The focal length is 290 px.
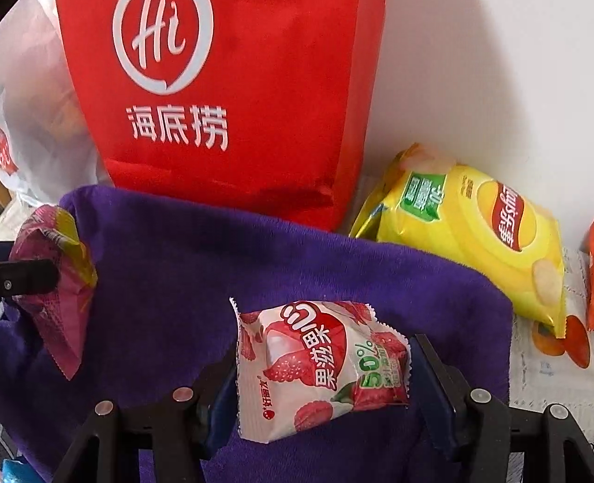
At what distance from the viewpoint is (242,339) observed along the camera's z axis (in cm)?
9.6

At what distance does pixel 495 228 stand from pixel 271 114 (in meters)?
0.165

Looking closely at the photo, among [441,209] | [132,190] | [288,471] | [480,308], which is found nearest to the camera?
[288,471]

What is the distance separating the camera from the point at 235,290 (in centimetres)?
17.6

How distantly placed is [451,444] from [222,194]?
0.596ft

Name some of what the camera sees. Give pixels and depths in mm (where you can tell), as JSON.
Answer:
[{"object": "yellow chips bag", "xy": [475, 232], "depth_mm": 166}, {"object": "pink packet", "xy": [64, 284]}, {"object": "fruit-print cloth", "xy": [572, 376]}]

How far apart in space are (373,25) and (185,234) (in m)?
0.173

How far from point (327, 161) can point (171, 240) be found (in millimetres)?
126

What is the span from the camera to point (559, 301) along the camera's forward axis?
5.69 inches

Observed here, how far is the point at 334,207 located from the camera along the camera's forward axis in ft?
0.571

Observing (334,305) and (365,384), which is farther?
(334,305)

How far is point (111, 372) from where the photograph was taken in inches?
5.50

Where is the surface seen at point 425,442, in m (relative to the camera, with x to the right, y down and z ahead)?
(0.063, 0.101, 0.108)

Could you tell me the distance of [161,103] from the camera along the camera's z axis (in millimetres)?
152

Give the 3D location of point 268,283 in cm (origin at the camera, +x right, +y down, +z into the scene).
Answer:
(-1.8, 2.6, 17.7)

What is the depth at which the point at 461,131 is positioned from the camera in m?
0.206

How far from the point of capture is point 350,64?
10.3cm

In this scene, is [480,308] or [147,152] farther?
[147,152]
